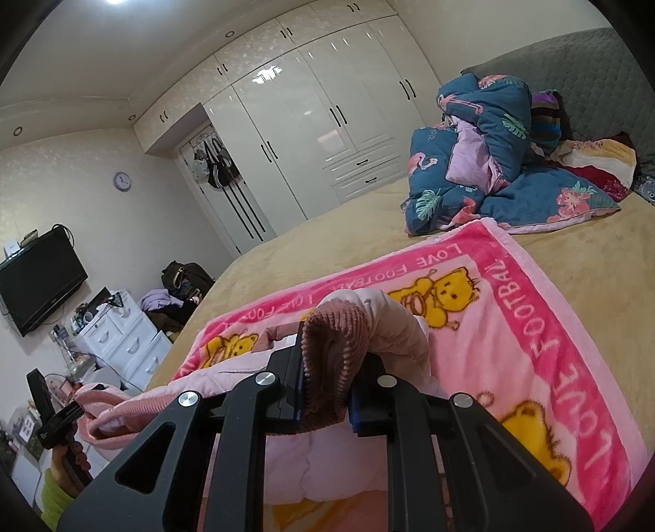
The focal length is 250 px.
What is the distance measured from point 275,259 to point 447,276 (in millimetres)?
984

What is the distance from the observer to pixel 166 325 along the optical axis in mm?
1590

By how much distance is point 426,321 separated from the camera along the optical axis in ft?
1.514

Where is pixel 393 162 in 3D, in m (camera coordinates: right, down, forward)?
(0.713, -1.117, 2.411)

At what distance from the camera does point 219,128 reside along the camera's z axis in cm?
225.4

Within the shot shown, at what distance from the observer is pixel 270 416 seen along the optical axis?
0.215 ft

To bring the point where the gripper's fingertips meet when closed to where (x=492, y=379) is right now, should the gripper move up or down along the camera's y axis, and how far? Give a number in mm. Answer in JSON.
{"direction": "down", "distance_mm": 125}

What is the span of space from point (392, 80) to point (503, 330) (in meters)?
2.653

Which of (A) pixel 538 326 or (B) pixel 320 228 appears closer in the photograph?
(A) pixel 538 326

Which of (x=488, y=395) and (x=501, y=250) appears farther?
(x=501, y=250)

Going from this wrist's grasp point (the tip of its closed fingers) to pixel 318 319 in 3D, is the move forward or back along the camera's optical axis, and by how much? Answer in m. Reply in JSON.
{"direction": "back", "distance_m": 0.046}

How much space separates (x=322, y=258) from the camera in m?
1.046

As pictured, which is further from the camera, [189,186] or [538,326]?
[189,186]

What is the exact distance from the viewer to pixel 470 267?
51.8 centimetres

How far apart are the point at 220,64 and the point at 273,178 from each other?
5.117 ft

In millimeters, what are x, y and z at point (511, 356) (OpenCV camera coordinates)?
(288, 136, 294)

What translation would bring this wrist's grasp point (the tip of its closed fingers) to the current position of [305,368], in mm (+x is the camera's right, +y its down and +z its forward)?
(-8, -1, -46)

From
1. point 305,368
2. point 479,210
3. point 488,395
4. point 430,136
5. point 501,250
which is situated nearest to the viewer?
point 305,368

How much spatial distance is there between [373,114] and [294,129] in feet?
2.712

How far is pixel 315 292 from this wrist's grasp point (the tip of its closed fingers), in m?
0.643

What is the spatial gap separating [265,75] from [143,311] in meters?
2.511

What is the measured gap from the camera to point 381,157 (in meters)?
2.390

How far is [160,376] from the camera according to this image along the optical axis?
788 millimetres

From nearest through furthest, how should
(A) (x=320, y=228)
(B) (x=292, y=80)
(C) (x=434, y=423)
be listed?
(C) (x=434, y=423) < (A) (x=320, y=228) < (B) (x=292, y=80)

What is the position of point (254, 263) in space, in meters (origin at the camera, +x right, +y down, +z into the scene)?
(-0.433, -0.034, 1.493)

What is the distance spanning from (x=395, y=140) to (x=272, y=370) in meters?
2.708

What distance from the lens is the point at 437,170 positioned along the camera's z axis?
2.538 feet
